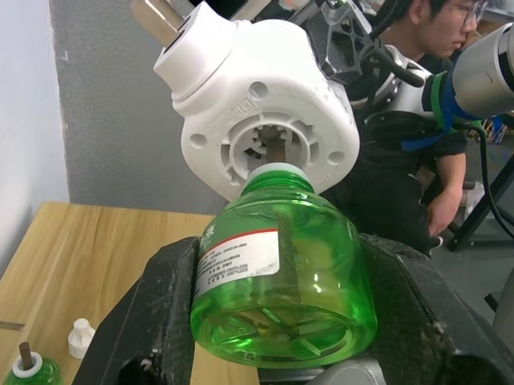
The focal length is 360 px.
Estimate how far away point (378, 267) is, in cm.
8.0
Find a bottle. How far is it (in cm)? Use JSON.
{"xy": [281, 301], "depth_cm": 6.9}
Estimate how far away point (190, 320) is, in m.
0.078
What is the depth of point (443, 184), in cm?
98.0
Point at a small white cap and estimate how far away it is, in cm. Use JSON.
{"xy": [80, 337], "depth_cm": 34.5}
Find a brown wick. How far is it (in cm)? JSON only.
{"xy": [24, 348], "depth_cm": 27.9}
